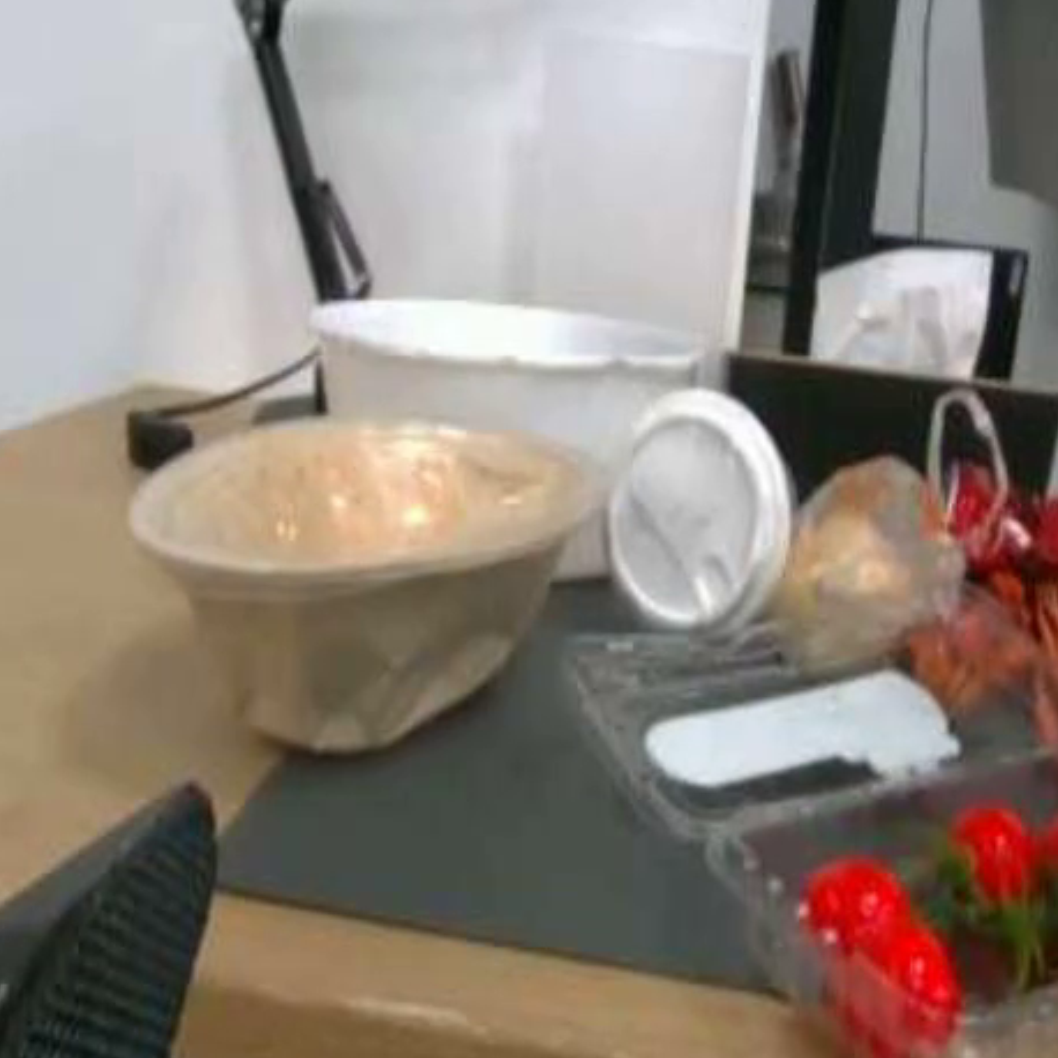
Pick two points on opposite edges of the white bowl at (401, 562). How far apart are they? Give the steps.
Physical size ≈ 11.6 cm
Edge pixels: (315, 421), (477, 688)
Apparent size = √((477 − 315)² + (688 − 421)²) = 312 px
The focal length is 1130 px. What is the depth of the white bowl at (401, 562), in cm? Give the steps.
Distance from the camera = focal length × physical size ÷ apparent size = 1130 × 11.6 ÷ 312 = 42.0 cm
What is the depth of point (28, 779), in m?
0.35
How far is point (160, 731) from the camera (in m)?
0.39
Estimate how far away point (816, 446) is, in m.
0.74
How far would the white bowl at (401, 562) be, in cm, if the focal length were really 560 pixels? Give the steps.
Distance from the camera = focal length × physical size ÷ apparent size = 560 × 11.6 ÷ 312 = 20.8 cm
